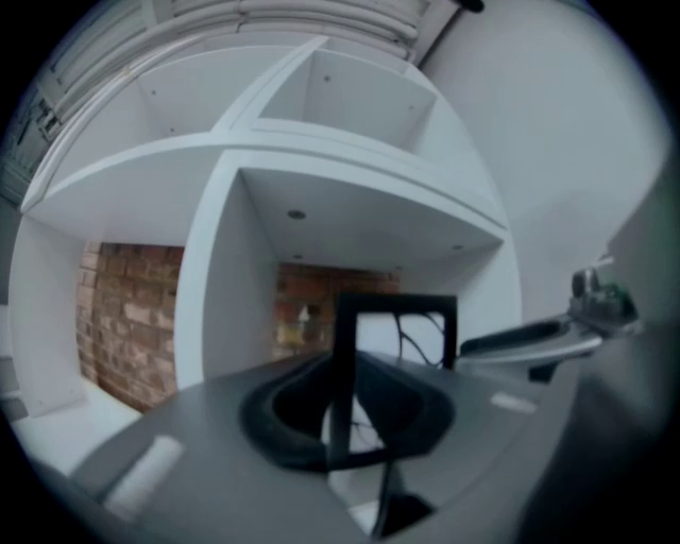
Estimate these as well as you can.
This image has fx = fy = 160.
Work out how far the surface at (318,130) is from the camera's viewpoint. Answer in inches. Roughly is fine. 3 in
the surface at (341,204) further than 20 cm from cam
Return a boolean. false
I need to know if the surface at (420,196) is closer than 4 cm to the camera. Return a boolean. false
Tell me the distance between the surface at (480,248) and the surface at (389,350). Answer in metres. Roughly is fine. 0.17 m
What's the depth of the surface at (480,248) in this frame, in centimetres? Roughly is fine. 16 cm
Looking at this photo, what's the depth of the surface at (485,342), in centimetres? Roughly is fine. 10 cm
